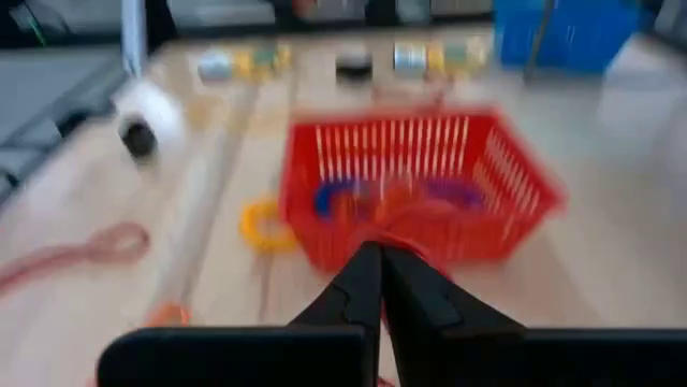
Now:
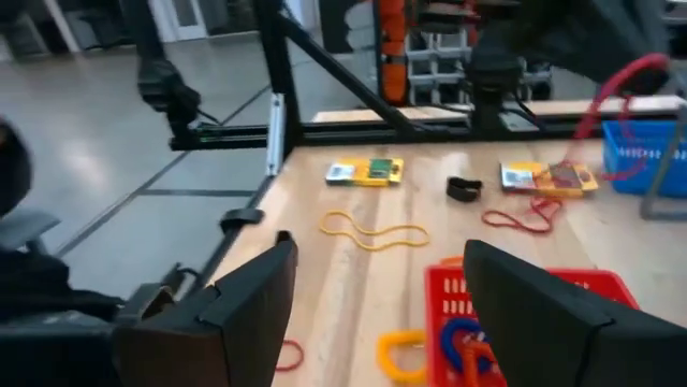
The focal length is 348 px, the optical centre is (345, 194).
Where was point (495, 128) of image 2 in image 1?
[391, 15]
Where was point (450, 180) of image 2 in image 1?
[339, 61]
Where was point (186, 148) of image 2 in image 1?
[15, 49]
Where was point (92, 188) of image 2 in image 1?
out of view
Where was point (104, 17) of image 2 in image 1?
out of view
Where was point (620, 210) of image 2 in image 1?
[506, 85]
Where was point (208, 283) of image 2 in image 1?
[30, 183]
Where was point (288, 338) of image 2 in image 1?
[132, 226]
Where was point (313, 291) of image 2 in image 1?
[171, 178]
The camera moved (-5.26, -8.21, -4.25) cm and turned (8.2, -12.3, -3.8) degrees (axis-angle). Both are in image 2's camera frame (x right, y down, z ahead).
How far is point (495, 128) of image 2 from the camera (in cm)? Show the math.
In image 1: (391, 15)
Lens distortion: small
Without the rotation = (391, 15) rotated by (-8.2, 12.3, 3.8) degrees = (476, 72)
Disparity in y = 72 − 128 = -56 px
Pixels from centre = 72 − 194 = -122 px
Depth = (focal length × move down − pixels from centre × move ahead) ÷ disparity = (348 × (-8.21) − (-122) × (-4.25)) ÷ (-56) = (-2857.08 − 518.5) ÷ (-56) = -3375.58 ÷ (-56) = 60.3 cm
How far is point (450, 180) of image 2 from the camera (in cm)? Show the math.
In image 1: (339, 61)
Lens distortion: small
Without the rotation = (339, 61) rotated by (-8.2, 12.3, 3.8) degrees = (420, 116)
Disparity in y = 116 − 180 = -64 px
Pixels from centre = 116 − 194 = -78 px
Depth = (focal length × move down − pixels from centre × move ahead) ÷ disparity = (348 × (-8.21) − (-78) × (-4.25)) ÷ (-64) = (-2857.08 − 331.5) ÷ (-64) = -3188.58 ÷ (-64) = 49.8 cm
